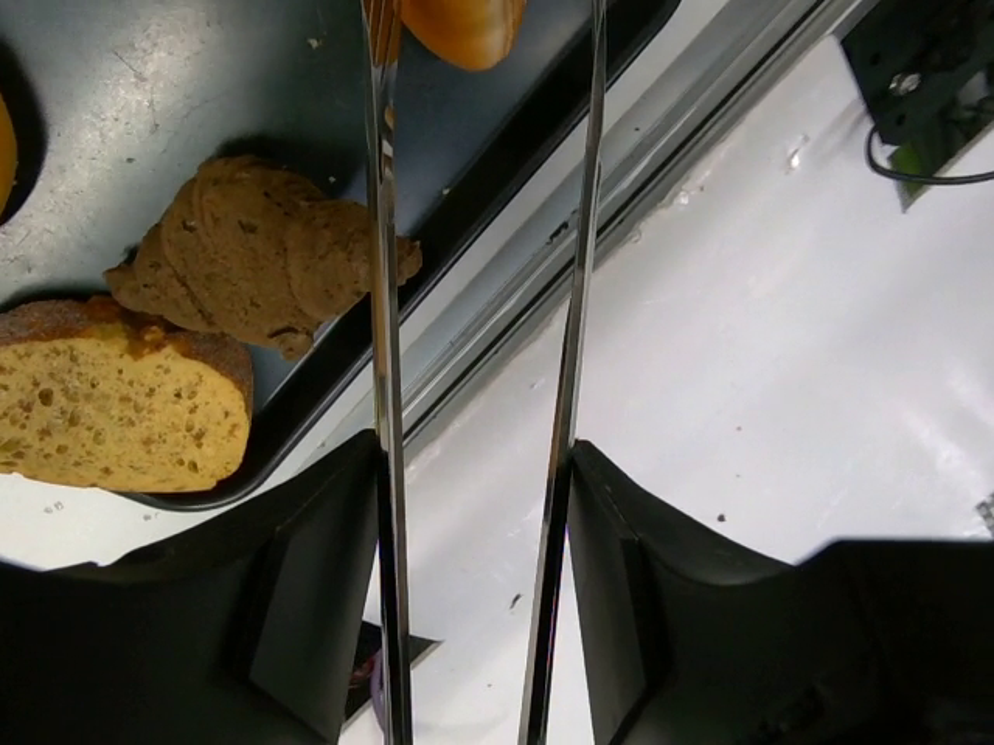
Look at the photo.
How far do the arm's fingertips sit from the bread slice at pixel (118, 402), in cm? Format: JSON
Answer:
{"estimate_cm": 17.2}
